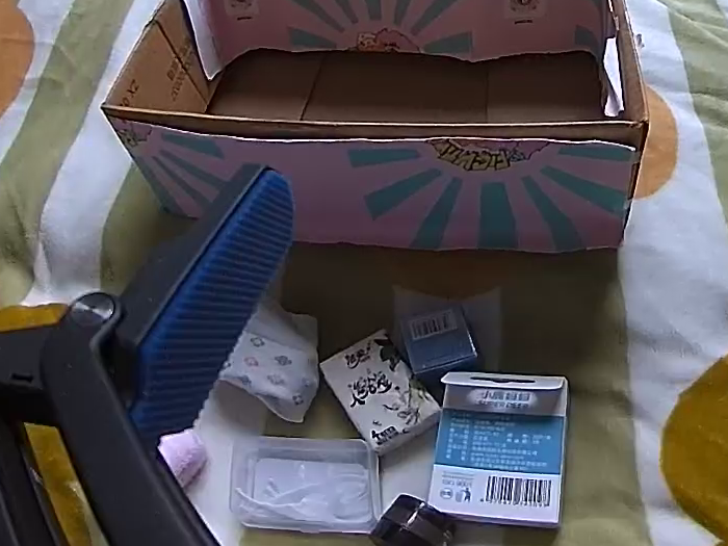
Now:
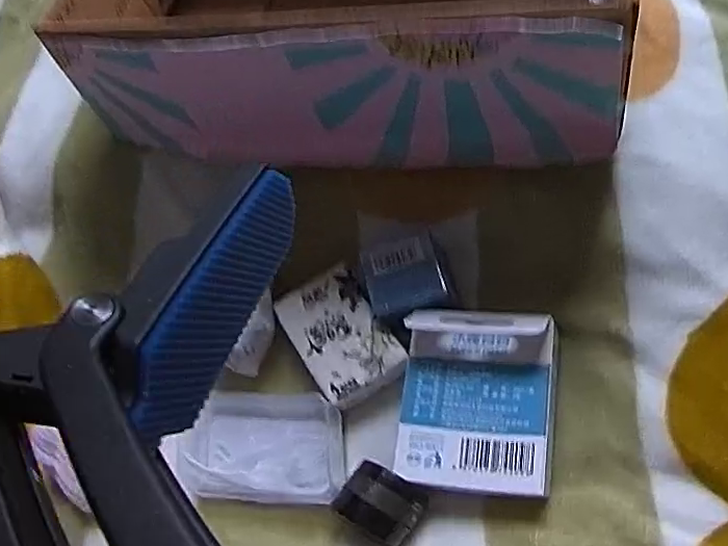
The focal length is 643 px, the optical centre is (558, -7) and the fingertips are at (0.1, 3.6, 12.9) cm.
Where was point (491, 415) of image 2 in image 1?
[514, 457]
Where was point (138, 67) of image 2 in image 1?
[204, 151]
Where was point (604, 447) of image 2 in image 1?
[607, 486]
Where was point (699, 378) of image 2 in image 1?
[689, 430]
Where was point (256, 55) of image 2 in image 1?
[318, 152]
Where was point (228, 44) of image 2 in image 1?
[292, 139]
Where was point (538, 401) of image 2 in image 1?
[554, 446]
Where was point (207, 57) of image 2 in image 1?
[275, 151]
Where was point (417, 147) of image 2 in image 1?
[451, 233]
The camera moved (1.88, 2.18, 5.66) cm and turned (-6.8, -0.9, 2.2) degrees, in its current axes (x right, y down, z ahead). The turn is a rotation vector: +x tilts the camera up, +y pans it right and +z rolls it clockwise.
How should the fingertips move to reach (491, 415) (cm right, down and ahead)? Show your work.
In image 1: (514, 457)
Lens distortion: too large to triangulate
Depth by eye ≈ 22.7 cm
Right of the camera ≈ -2.8 cm
Down from the camera ≈ 17.8 cm
From the fingertips = (right, down, depth) - fingertips = (-2.8, 17.8, 22.7) - (0.1, 3.6, 12.9) = (-2.9, 14.2, 9.8) cm
Would closing now pinch that exact spot? no
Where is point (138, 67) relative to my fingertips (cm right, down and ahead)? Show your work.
In image 1: (204, 151)
Lens distortion: too large to triangulate
Depth by eye ≈ 26.8 cm
Right of the camera ≈ -20.8 cm
Down from the camera ≈ 3.7 cm
From the fingertips = (right, down, depth) - fingertips = (-20.8, 3.7, 26.8) - (0.1, 3.6, 12.9) = (-20.9, 0.1, 13.9) cm
Would closing now pinch that exact spot? no
